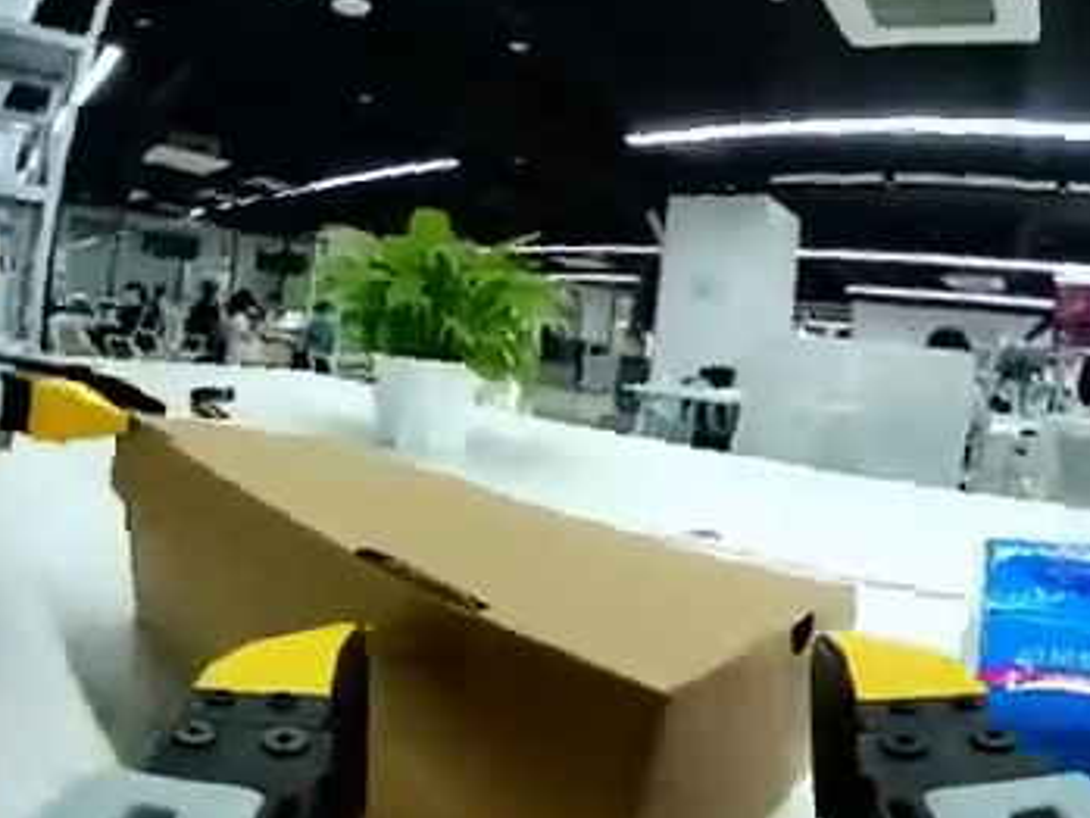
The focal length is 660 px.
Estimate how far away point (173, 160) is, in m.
4.809
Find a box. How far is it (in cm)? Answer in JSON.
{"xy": [457, 657], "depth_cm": 11.8}
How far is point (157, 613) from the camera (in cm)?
24.1
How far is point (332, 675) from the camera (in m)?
0.088
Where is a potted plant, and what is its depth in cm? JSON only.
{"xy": [429, 329], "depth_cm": 86.7}
